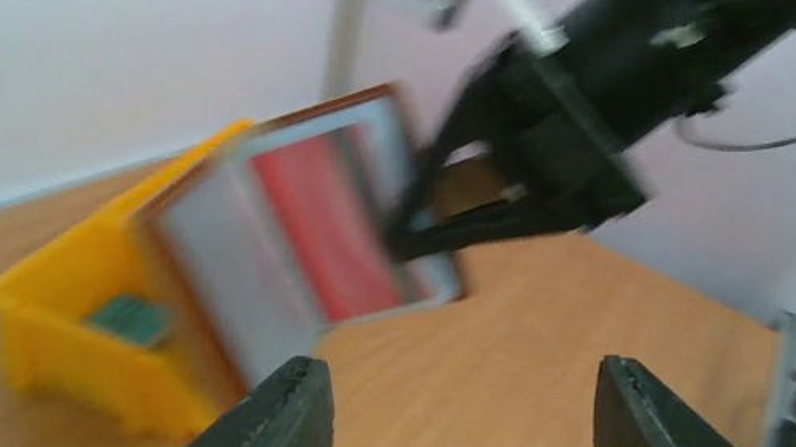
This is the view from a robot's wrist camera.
hmm, the yellow three-part plastic bin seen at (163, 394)... left of my hand or right?
left
Would moving the gripper 140 millimetres in its pointing direction leave it still before the yellow three-part plastic bin?
yep
up or down, tool frame, gripper line to the yellow three-part plastic bin, how far
(in mm)
239 down
